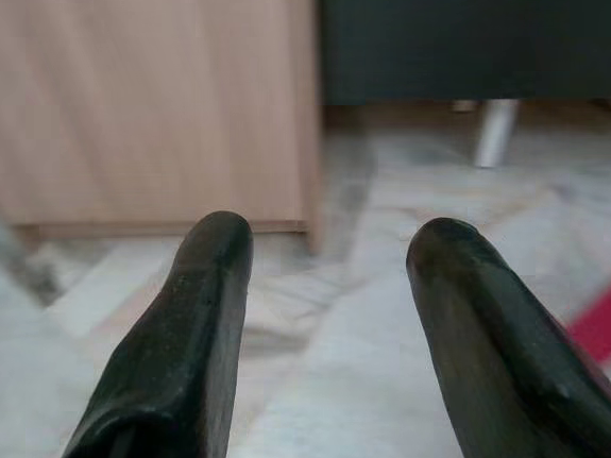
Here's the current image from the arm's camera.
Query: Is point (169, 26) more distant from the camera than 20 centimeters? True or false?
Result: true
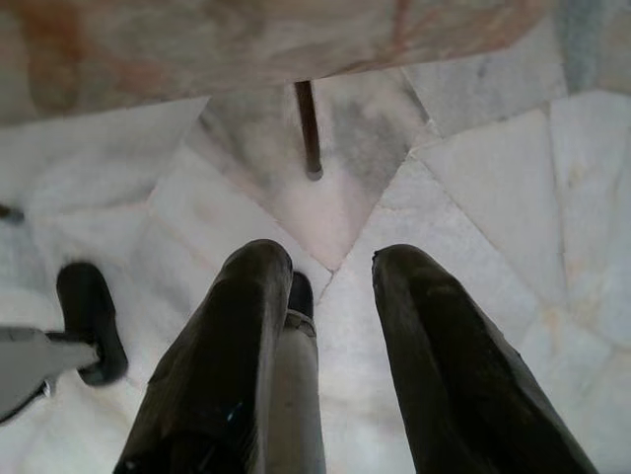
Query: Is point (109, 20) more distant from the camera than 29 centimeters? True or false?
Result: false
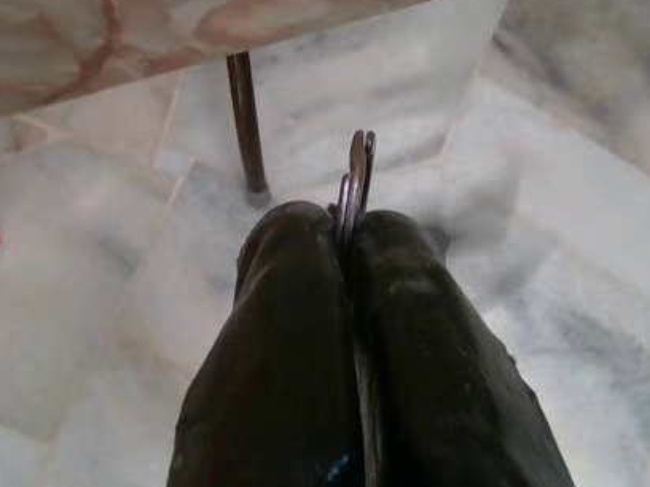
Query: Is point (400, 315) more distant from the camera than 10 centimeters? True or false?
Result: false
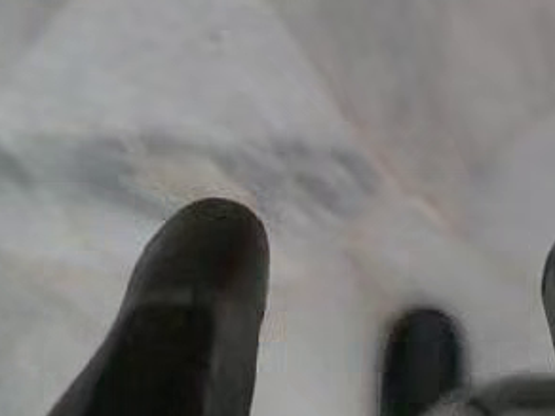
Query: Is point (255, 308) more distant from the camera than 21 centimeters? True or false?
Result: false
